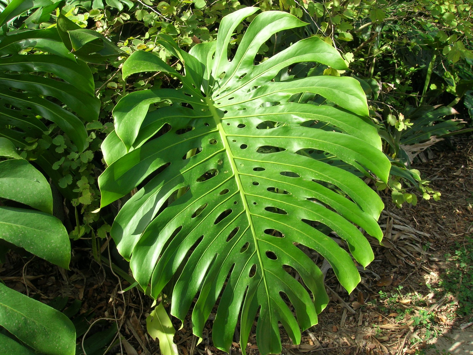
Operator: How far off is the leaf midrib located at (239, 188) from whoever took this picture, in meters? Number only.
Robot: 1.165
